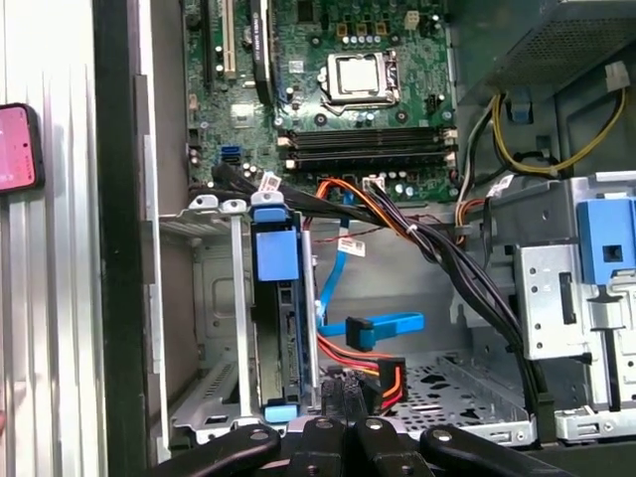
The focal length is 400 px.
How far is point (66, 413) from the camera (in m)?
0.353
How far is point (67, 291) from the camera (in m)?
0.358
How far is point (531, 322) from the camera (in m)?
0.211
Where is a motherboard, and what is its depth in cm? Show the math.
Location: (310, 89)
Edge pixels: (188, 101), (452, 101)
Span in the image = 452 - 188 = 264 px
Physical span: about 24.3 cm
Distance = focal length * physical span / span in the image = 400 * 24.3 / 264 = 36.8 cm
